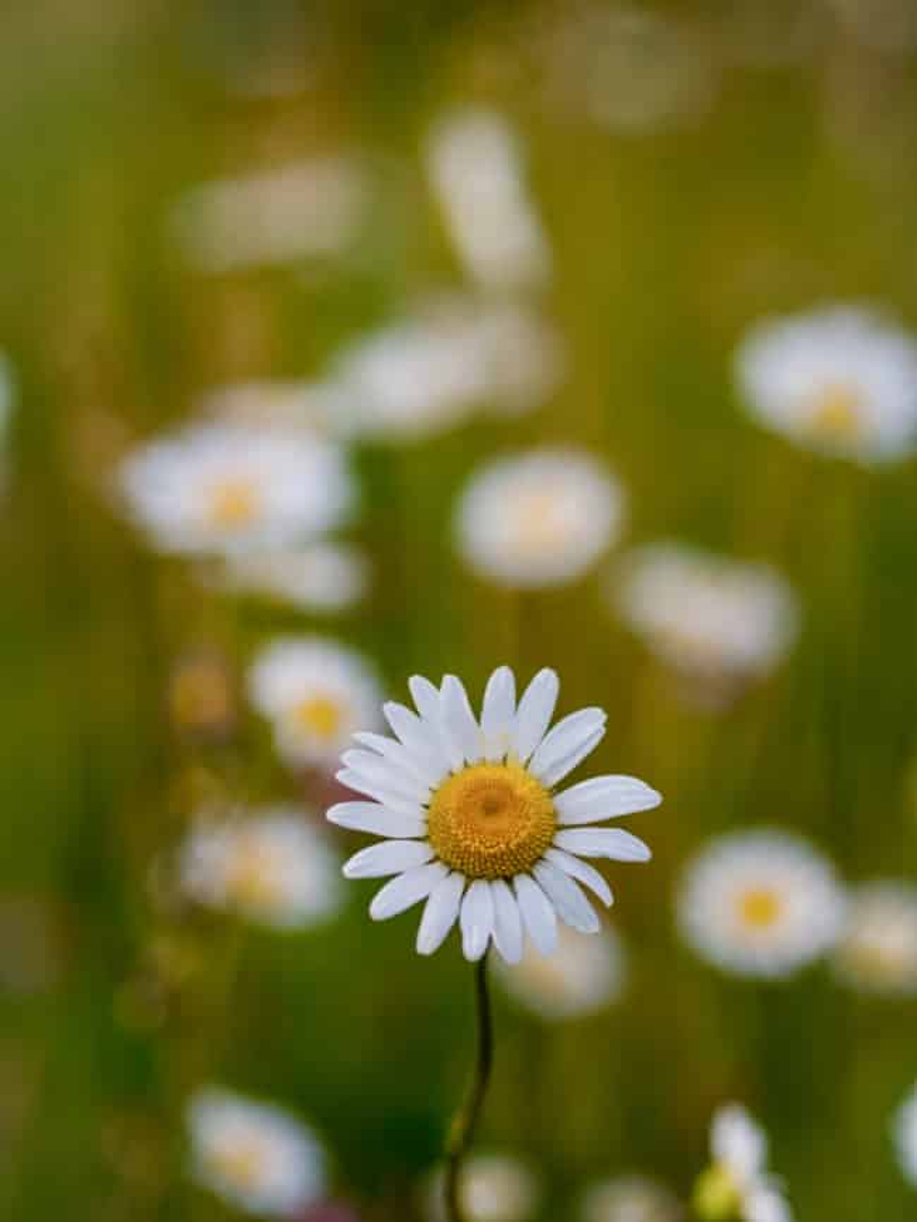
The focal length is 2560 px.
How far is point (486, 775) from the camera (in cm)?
32.1
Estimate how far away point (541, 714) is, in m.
0.32
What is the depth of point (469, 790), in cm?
31.8
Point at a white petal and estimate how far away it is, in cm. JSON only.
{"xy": [604, 799], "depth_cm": 31.4}
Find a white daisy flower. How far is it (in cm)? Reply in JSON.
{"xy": [486, 816], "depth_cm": 31.6}
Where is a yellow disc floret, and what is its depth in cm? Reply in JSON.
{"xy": [491, 820], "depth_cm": 31.6}
